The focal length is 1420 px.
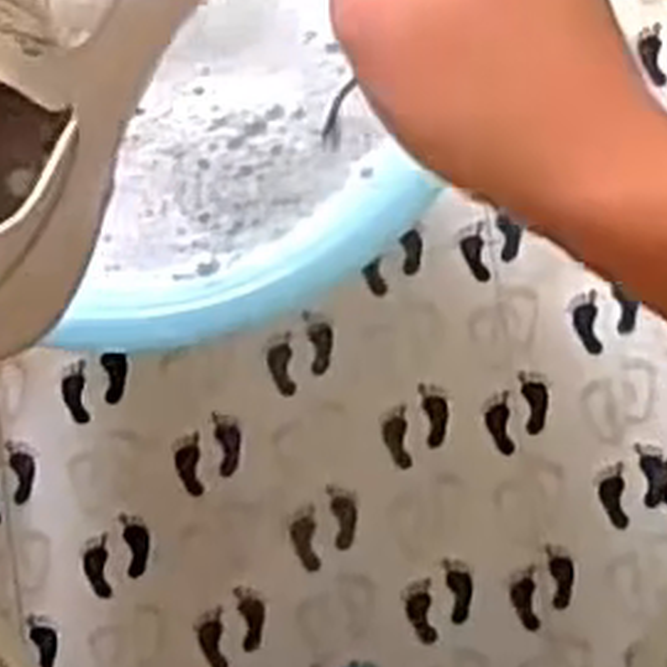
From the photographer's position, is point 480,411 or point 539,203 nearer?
point 539,203

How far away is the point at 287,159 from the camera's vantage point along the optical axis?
0.626m

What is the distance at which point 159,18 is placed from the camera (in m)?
0.410

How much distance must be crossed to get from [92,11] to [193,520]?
19.96 inches

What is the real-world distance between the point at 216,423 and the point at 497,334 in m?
0.174

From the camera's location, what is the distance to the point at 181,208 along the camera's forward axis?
62.6cm

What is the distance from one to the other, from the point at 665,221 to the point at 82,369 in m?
0.560

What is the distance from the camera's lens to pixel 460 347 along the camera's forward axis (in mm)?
839

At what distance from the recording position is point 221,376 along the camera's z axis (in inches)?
33.23

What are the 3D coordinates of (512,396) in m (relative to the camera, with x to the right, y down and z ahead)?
(0.105, 0.036, 0.839)

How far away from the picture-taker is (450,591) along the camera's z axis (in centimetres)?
84.4

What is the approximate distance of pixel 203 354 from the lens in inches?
33.28

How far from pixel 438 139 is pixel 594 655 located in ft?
1.831

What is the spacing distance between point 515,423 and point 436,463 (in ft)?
0.170

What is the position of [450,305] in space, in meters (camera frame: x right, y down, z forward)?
(0.069, -0.017, 0.838)

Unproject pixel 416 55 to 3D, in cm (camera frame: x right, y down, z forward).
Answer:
(2.1, -7.0, 35.4)

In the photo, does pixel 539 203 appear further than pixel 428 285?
No

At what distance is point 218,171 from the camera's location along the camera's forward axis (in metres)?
0.626

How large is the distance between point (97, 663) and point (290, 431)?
17.6 centimetres

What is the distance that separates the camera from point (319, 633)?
2.759ft

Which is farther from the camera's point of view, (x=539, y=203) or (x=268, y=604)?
(x=268, y=604)
